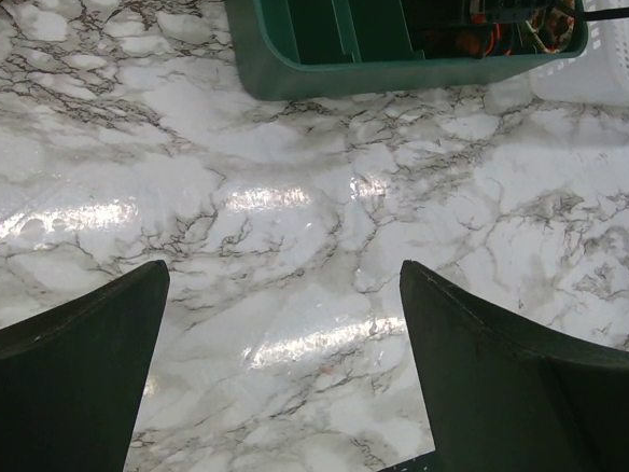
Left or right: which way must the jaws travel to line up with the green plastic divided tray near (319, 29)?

right

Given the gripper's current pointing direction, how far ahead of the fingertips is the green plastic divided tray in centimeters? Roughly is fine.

23

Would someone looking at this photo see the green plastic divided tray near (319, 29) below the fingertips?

no

